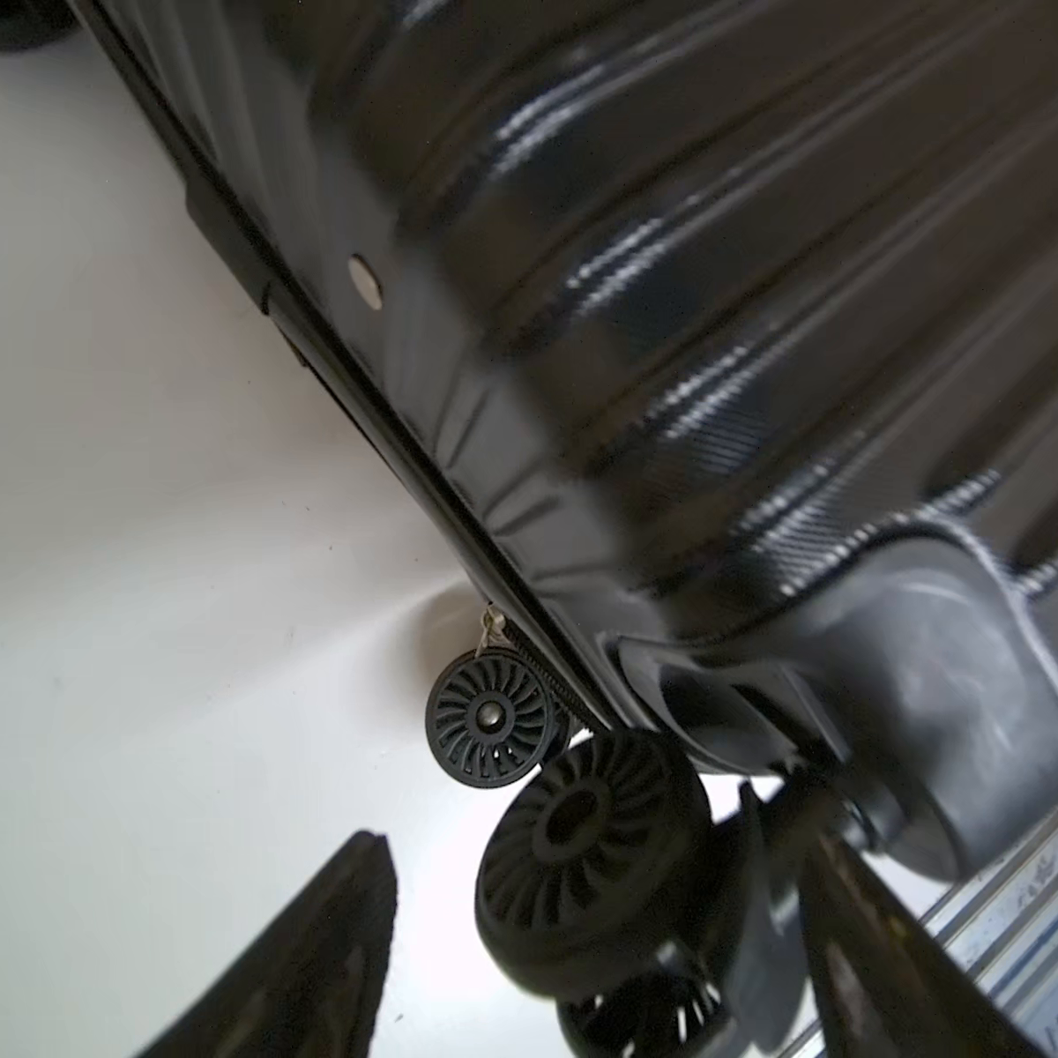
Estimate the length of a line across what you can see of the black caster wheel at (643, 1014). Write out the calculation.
Real size ≈ 3.4 cm
Edges: (558, 1014), (730, 1014)
Size in pixels = 730 − 558 = 172 px
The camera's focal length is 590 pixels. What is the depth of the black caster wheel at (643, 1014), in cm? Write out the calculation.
Depth = focal length × real size / size in pixels = 590 × 3.4 / 172 = 11.7 cm
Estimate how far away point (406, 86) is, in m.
0.080
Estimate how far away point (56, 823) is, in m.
0.226
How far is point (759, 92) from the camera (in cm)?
8.6
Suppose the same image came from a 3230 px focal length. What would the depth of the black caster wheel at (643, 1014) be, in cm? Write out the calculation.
Depth = focal length × real size / size in pixels = 3230 × 3.4 / 172 = 63.8 cm
